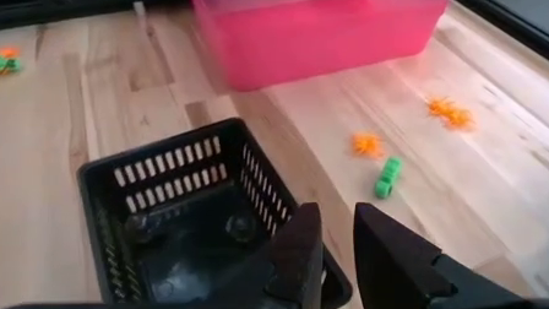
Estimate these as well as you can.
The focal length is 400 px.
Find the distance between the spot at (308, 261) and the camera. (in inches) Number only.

2.8

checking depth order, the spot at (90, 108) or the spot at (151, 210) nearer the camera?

spot at (151, 210)

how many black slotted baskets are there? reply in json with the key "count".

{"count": 1}

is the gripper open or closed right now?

it's open a bit, with a gap between the two fingers.

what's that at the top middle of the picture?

it's a bright pink plastic bin.

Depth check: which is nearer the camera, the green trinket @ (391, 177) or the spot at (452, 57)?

green trinket @ (391, 177)

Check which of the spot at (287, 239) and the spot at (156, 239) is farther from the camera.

spot at (156, 239)

